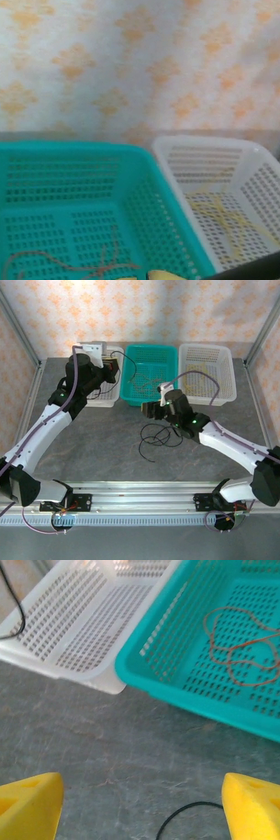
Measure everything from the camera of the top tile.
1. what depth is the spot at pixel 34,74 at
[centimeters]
~47.2 cm
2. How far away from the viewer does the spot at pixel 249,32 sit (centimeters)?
~58.1 cm
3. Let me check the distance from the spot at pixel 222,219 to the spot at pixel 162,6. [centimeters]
~38.6 cm
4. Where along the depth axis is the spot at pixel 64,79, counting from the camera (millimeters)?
~495 mm
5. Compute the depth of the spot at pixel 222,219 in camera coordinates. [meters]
~0.658 m
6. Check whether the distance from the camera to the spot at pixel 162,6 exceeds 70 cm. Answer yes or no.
no
